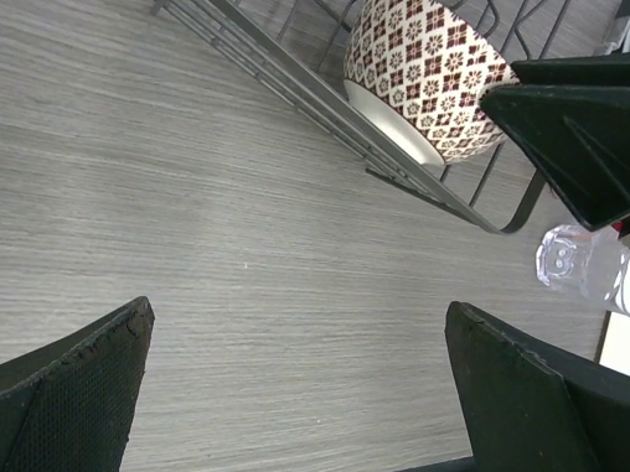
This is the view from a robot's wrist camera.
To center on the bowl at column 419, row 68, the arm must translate right.
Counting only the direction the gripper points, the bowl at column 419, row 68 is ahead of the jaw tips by 5.2 in.
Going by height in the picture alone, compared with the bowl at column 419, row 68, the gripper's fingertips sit lower.
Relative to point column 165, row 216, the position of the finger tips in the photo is lower.
